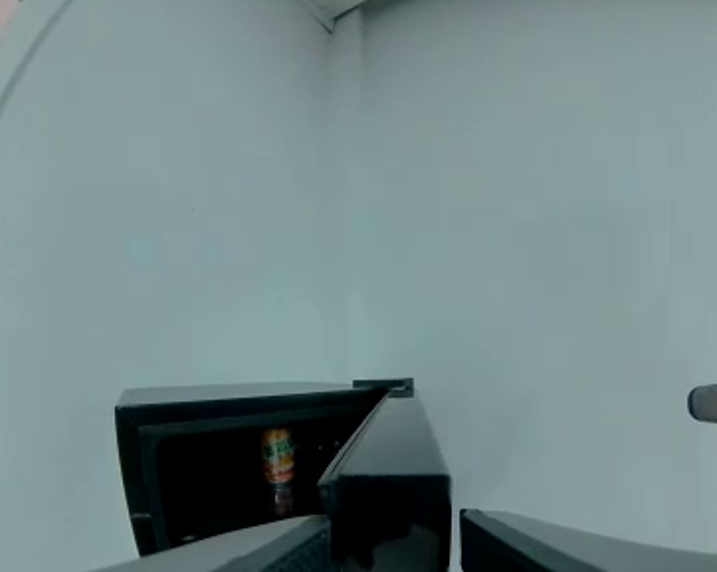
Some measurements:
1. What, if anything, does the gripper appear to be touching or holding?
Possibly the dark door, but it's unclear.
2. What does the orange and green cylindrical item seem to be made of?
It seems to be made of metal.
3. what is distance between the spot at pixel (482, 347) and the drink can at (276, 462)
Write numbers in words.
Five hundred fifty-eight millimetres
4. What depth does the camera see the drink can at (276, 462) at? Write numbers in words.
Four hundred forty-five millimetres
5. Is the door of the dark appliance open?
Yes, its door is standing open.
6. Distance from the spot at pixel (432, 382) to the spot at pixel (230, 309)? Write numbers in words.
Five hundred sixty-six millimetres
